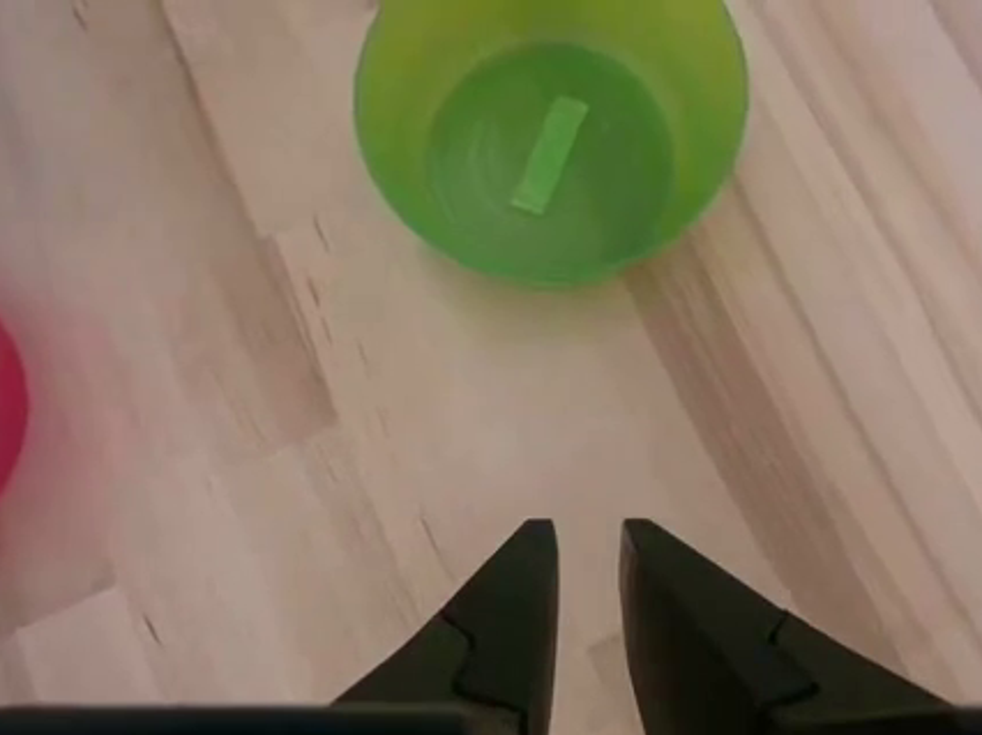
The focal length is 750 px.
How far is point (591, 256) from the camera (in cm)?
26.7
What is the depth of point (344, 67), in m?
0.280
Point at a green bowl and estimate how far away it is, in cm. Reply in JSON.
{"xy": [549, 111], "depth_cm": 27.4}
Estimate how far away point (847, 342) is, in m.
0.261
